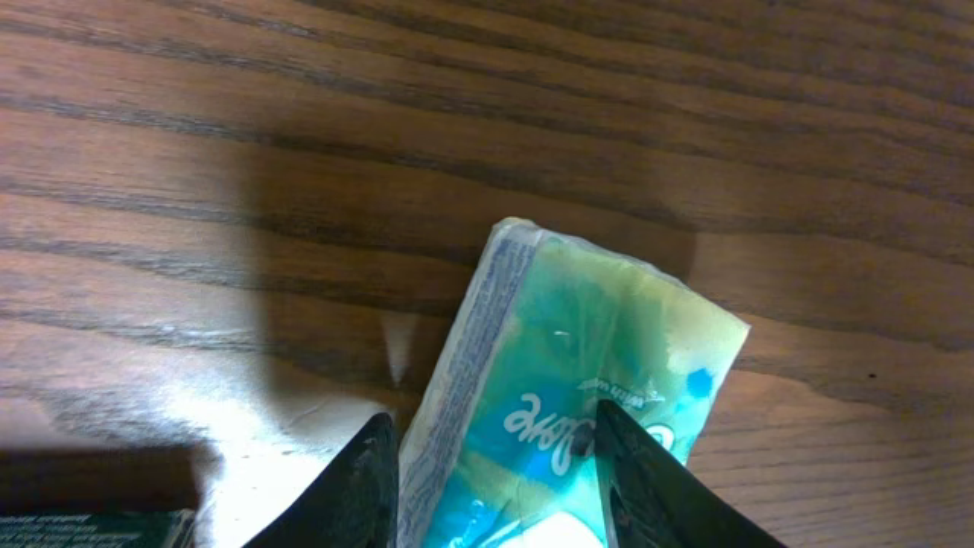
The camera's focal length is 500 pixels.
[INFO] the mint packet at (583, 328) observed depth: 3.3 in
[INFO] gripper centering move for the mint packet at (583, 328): 0.7 in right and 1.1 in up
